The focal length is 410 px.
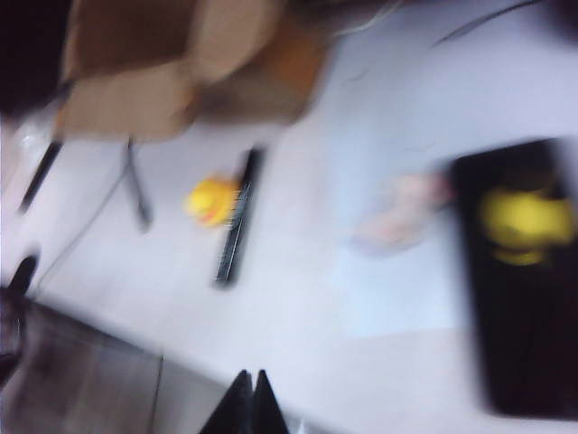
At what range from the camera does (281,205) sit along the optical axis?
375mm

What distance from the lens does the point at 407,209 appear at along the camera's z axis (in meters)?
0.313

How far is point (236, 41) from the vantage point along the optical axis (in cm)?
27.7

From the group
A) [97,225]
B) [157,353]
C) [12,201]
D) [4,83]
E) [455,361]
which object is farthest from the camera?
[12,201]

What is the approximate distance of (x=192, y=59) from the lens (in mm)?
294

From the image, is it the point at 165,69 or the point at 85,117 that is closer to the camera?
the point at 165,69

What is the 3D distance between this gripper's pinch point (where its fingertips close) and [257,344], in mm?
243

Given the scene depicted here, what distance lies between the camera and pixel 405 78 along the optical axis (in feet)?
1.200

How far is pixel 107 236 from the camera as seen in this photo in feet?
1.598

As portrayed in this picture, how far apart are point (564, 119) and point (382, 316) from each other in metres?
0.185

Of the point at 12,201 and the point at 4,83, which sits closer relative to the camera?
the point at 4,83

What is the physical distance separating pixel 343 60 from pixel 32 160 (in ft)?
1.719

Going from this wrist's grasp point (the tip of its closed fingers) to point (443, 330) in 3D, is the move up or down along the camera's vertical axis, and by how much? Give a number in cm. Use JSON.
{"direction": "down", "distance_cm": 3.7}

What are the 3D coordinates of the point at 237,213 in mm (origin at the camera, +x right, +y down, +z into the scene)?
(-53, -2, 380)

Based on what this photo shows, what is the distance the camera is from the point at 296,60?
0.366m

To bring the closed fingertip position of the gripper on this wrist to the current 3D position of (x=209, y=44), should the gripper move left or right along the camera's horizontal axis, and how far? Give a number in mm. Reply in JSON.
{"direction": "left", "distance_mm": 49}

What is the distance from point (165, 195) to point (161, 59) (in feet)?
0.514

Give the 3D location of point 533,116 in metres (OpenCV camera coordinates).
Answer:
(0.171, -0.071, 0.295)

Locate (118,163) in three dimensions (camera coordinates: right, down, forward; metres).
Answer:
(-0.229, -0.068, 0.538)

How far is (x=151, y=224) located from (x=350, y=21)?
30.5cm

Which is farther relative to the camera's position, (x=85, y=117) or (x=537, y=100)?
(x=85, y=117)

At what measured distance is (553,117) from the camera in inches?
11.33

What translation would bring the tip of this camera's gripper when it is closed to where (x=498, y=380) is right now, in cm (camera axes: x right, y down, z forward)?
(12.5, 5.6, 13.7)

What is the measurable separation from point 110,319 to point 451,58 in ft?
1.345

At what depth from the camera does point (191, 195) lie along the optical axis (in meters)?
0.381

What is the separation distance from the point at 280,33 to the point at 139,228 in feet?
0.857

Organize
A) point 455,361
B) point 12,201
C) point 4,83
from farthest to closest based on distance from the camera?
point 12,201, point 4,83, point 455,361
